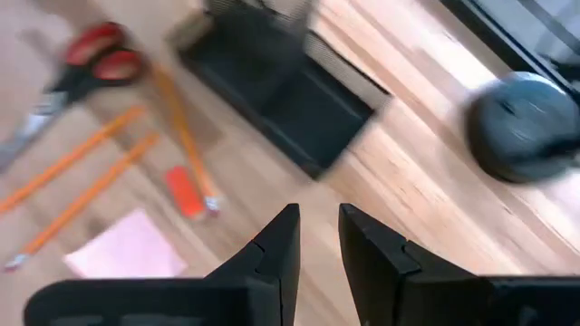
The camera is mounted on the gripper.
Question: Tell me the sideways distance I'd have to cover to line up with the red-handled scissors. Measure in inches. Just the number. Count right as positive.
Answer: -8.3

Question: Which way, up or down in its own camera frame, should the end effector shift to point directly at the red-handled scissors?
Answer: up

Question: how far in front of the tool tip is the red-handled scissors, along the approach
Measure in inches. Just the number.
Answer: 8.9

